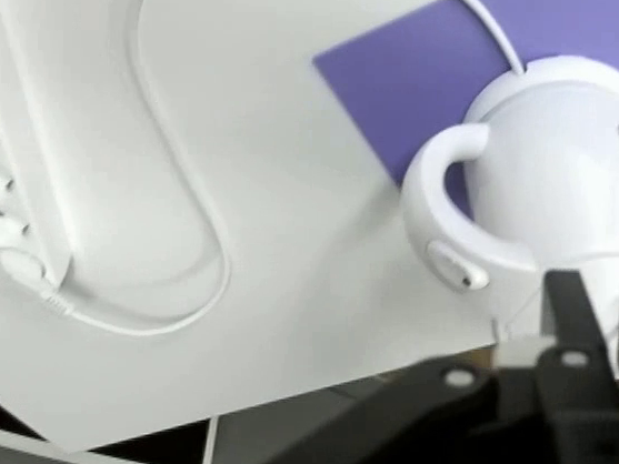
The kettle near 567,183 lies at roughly 44 centimetres from the camera.
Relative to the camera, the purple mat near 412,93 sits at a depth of 55 centimetres.
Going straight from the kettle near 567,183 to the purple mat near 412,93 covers 15 centimetres.
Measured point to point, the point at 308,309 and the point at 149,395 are 20 centimetres apart.
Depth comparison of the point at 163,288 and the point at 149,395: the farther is the point at 149,395.
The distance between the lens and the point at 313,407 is 162 centimetres.
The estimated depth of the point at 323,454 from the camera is 10 centimetres.
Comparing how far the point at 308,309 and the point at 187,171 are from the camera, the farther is the point at 308,309.
